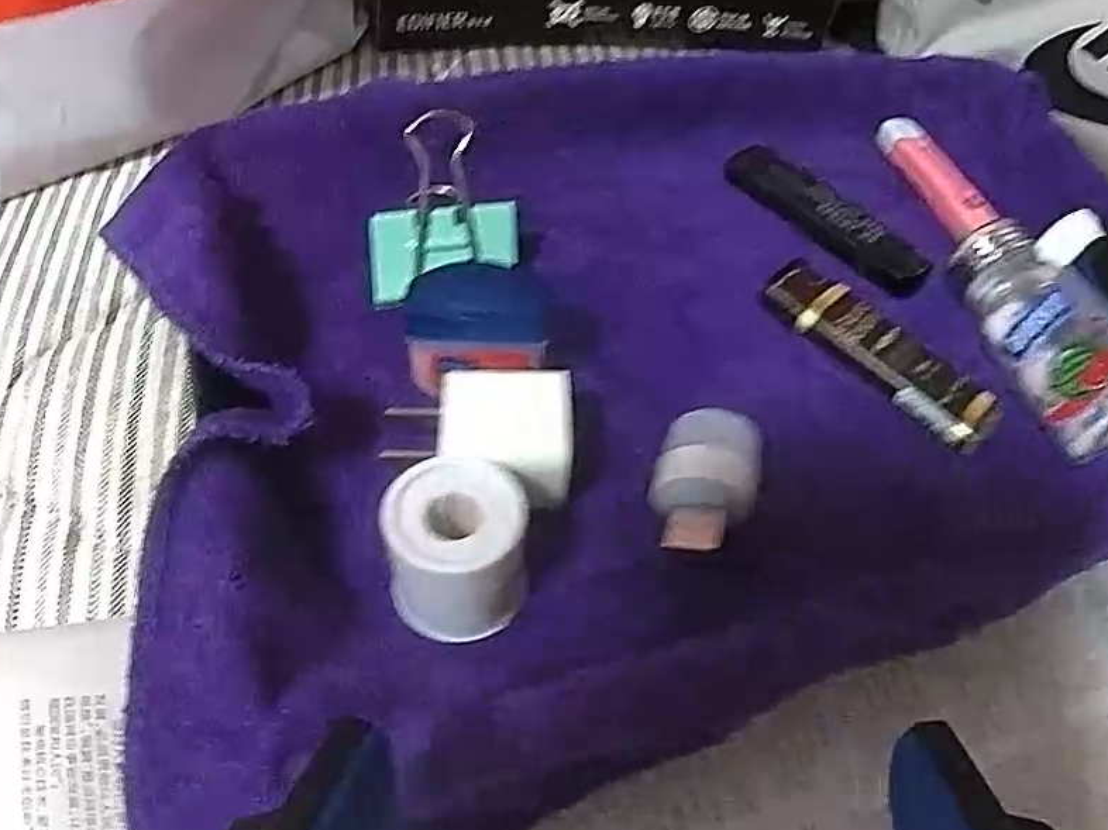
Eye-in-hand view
Tell me how wide the tape roll at pixel 456,520 is. Report lengths in centimeters. A rough figure will do. Format: JSON
Answer: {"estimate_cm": 3}
How much length does the tape roll at pixel 456,520 have in centimeters? A rough figure will do. Format: JSON
Answer: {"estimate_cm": 4}
What is the direct line distance between the tape roll at pixel 456,520 and the purple towel at pixel 878,546 in centimeters? A rough figure will do. Format: JSON
Answer: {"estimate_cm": 11}
